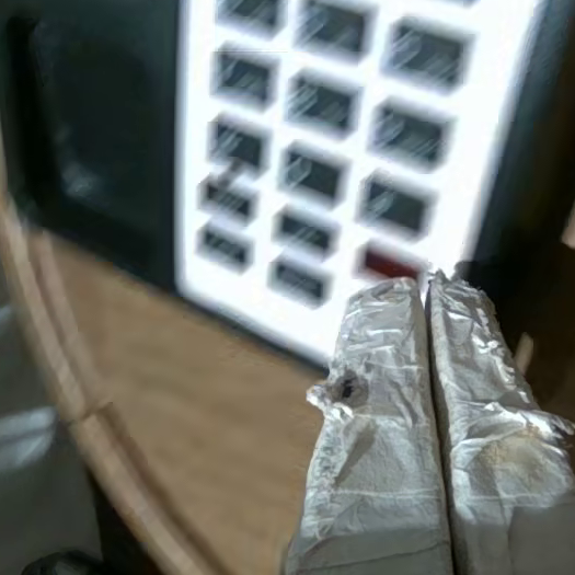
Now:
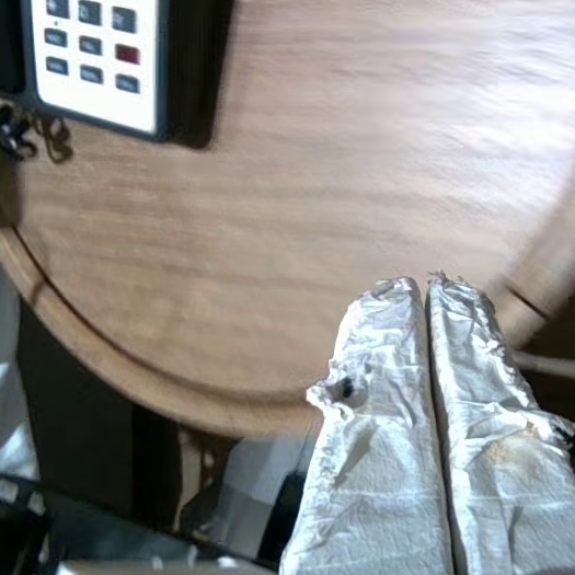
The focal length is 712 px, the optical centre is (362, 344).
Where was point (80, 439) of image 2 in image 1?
hidden
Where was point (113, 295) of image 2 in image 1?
[275, 548]
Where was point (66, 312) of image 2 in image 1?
[192, 544]
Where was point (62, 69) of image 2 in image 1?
[235, 263]
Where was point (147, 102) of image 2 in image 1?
hidden
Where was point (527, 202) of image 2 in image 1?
out of view
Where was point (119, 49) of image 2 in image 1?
[371, 258]
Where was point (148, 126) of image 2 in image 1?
hidden
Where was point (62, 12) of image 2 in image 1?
[249, 164]
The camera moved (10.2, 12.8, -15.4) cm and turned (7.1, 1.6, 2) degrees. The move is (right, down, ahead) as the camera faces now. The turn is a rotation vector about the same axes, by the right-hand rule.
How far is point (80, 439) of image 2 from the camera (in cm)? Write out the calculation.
Match in image 1: hidden, so can't triangulate
Depth by eye ≈ 98.8 cm
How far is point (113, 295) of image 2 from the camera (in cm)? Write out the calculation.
Match in image 1: (275, 548)
Lens distortion: small
Without the rotation = (275, 548) rotated by (-7.1, -1.6, -2) degrees = (259, 652)
Disparity in y = 652 - 295 = 357 px
Pixels from centre = 652 - 344 = 308 px
Depth = (focal length · move down - pixels from centre · move ahead) / disparity = (712 · 12.8 - 308 · (-15.4)) / 357 = (9113.6 - (-4743.2)) / 357 = 13856.8 / 357 = 38.8 cm
